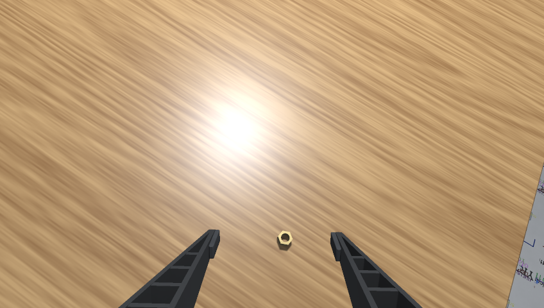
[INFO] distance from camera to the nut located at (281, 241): 27.1 centimetres
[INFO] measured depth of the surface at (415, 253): 28.8 centimetres
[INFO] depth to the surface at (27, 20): 32.8 centimetres
